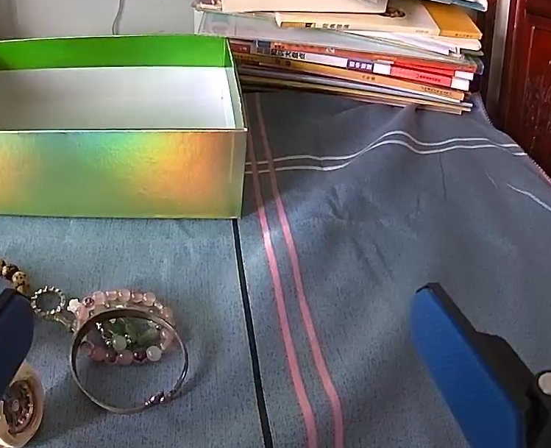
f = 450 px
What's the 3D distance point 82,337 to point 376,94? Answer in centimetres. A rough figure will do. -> 40 cm
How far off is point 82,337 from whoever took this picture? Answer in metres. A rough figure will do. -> 0.22 m
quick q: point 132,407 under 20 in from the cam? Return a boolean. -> true
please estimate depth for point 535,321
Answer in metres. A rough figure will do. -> 0.27 m
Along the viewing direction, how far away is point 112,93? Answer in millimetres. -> 432 mm
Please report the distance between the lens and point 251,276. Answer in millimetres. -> 282 mm
